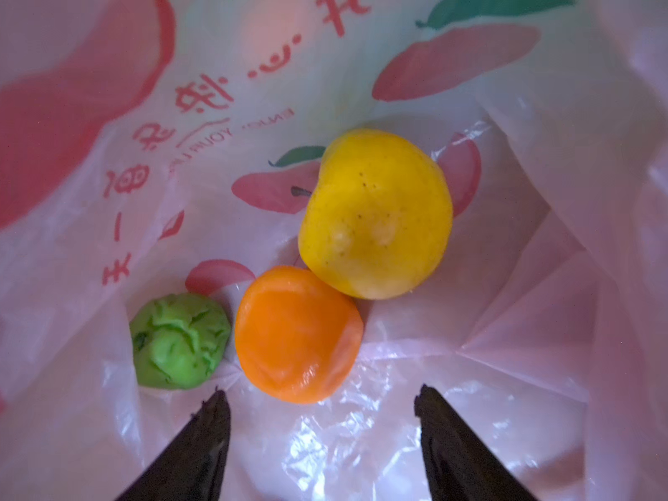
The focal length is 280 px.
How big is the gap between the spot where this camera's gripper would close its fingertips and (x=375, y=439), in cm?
9.6

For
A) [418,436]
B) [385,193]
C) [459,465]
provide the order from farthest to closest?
1. [418,436]
2. [385,193]
3. [459,465]

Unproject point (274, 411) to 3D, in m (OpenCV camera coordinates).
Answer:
(-0.044, 0.109, 0.206)

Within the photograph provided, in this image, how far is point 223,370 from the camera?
0.227 m

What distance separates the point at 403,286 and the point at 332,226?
0.040 meters

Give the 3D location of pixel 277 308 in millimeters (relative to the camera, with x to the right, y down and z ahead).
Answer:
(-31, 29, 150)

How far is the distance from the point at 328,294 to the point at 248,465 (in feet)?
0.497

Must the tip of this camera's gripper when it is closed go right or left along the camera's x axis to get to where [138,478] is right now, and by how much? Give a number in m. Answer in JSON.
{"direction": "left", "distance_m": 0.041}

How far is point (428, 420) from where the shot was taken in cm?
9.4

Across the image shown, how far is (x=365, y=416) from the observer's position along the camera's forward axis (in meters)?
0.174

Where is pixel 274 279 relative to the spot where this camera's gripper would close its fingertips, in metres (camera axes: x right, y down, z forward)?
(-0.031, -0.034, 0.058)

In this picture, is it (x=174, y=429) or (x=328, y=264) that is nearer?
(x=328, y=264)

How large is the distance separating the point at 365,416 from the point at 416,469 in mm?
36

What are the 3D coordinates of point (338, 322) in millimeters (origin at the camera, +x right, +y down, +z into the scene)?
(2, 36, 152)

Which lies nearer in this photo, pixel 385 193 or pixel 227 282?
pixel 385 193

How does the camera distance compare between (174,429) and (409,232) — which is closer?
(409,232)

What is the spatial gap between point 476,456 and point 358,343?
0.098 metres

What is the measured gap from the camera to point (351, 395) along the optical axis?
0.591 ft

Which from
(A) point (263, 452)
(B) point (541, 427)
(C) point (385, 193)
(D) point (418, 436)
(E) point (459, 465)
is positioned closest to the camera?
(E) point (459, 465)

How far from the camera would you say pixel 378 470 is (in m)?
0.167

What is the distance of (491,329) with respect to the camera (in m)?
0.148

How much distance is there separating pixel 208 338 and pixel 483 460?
0.600 ft

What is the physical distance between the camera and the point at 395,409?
0.167m

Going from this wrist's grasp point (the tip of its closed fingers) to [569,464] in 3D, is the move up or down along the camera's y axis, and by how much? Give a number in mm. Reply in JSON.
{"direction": "down", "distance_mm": 40}

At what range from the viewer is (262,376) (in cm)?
15.0

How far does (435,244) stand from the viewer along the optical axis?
0.119 m

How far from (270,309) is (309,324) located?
0.88 inches
